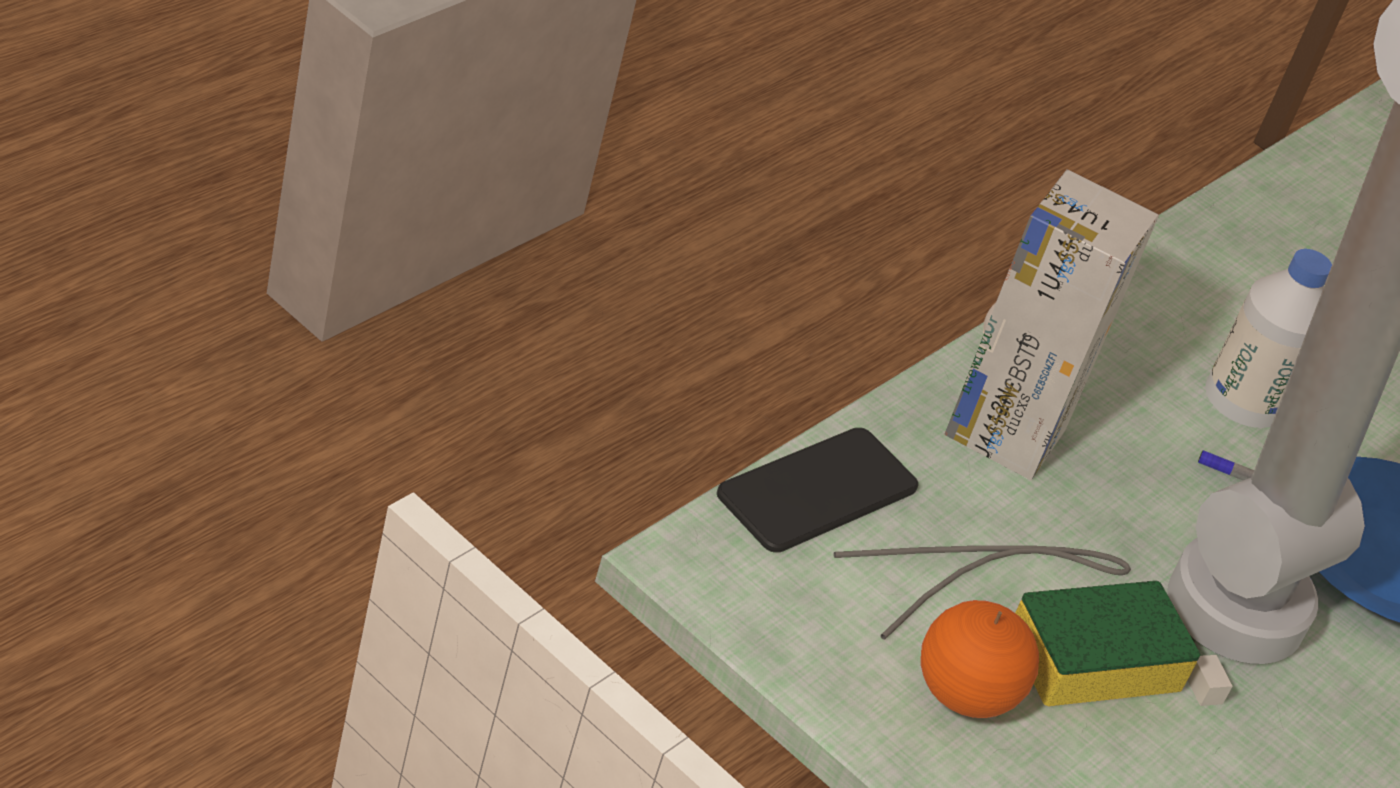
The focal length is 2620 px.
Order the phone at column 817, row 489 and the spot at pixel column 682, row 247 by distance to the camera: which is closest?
The phone at column 817, row 489 is in front.
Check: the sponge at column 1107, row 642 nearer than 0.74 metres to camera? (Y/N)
N
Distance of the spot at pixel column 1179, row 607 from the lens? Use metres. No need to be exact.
I'd estimate 1.9 metres.
